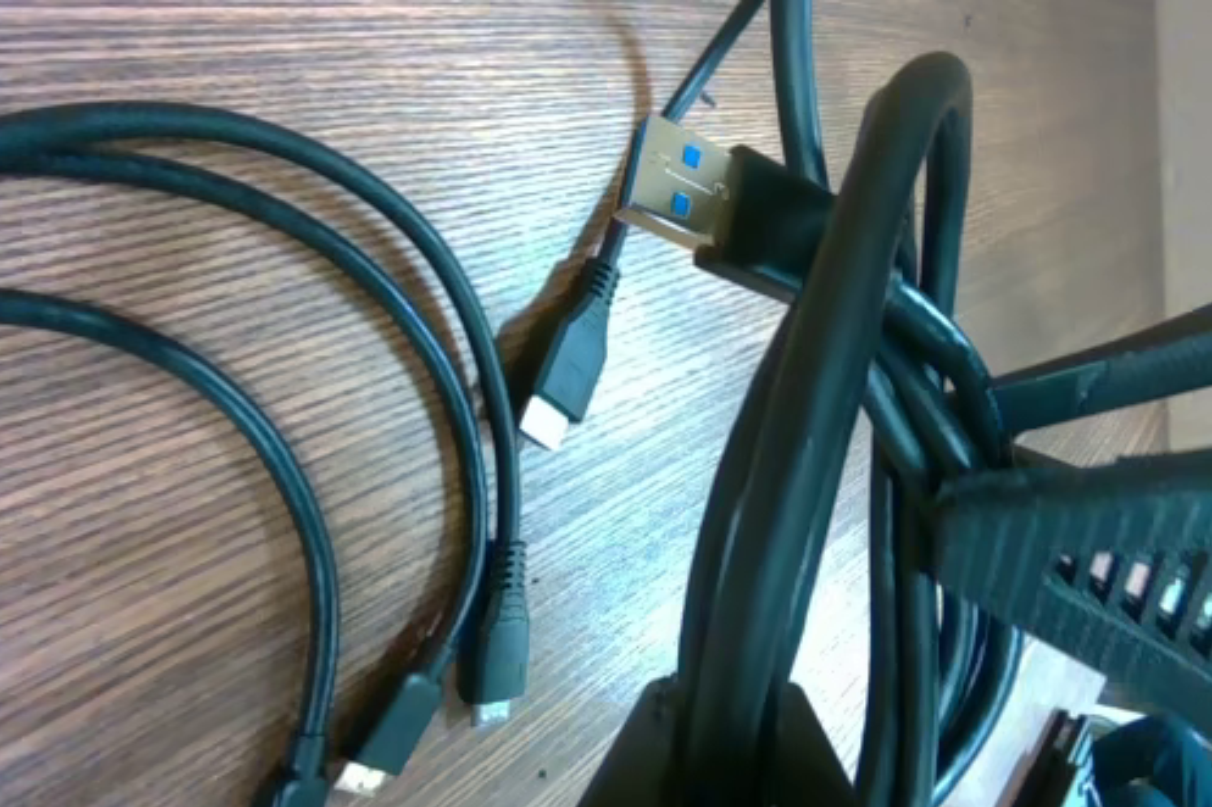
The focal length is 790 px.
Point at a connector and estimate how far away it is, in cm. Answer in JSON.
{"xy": [493, 666], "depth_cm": 18.8}
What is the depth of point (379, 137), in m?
0.169
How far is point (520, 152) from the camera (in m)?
0.197
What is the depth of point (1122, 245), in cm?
63.8
